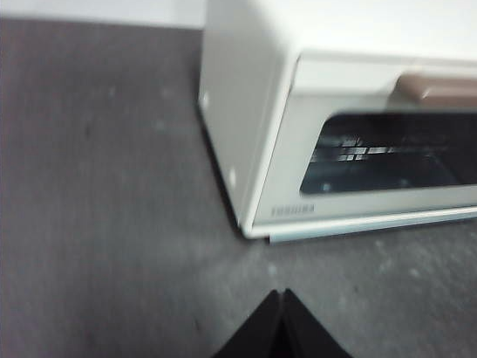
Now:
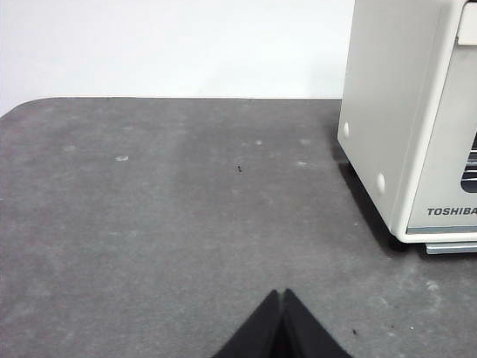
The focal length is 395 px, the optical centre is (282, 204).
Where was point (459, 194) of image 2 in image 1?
[298, 197]
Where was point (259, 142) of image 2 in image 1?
[112, 93]
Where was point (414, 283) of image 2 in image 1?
[257, 268]
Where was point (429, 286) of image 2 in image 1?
[269, 271]
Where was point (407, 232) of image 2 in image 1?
[253, 228]
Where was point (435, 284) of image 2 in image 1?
[275, 267]
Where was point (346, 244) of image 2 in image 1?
[200, 229]
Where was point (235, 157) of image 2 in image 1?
[83, 114]
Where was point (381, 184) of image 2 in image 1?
[232, 180]
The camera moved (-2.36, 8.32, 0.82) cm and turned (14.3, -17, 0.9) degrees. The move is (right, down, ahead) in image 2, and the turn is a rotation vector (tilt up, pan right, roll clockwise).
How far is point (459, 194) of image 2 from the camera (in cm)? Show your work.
Same point in image 1: (298, 197)
Lens distortion: small
With the camera's turn undone = (298, 197) rotated by (-14.3, 17, -0.9) degrees = (424, 299)
Parallax in y = 299 - 194 = 105 px
Pixels from centre = 299 - 204 = 95 px
Depth = (focal length × move down - pixels from centre × move ahead) / parallax = (395 × 8.32 - 95 × 0.82) / 105 = (3286.4 - 77.9) / 105 = 3208.5 / 105 = 30.6 cm
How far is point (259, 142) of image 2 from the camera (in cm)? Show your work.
Same point in image 1: (112, 93)
Lens distortion: small
With the camera's turn undone = (112, 93) rotated by (-14.3, 17, -0.9) degrees = (242, 201)
Parallax in y = 201 - 142 = 59 px
Pixels from centre = 201 - 204 = -3 px
Depth = (focal length × move down - pixels from centre × move ahead) / parallax = (395 × 8.32 - (-3) × 0.82) / 59 = (3286.4 - (-2.46)) / 59 = 3288.86 / 59 = 55.7 cm
